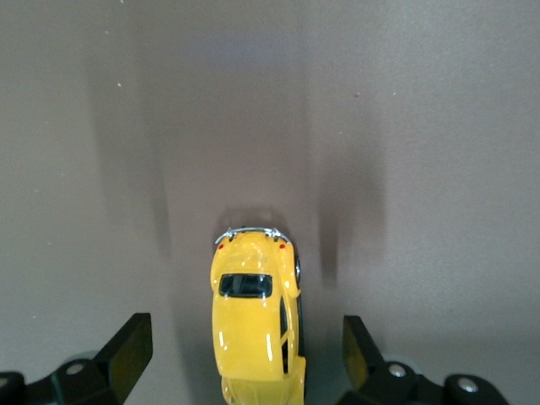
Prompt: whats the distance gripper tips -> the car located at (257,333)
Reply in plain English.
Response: Straight-line range from the fingertips to the car located at (257,333): 0.4 in.

